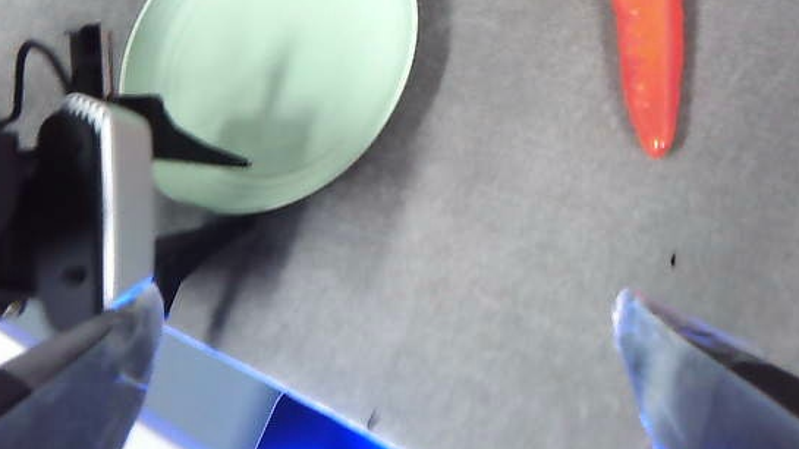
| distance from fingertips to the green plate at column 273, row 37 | 13 in |
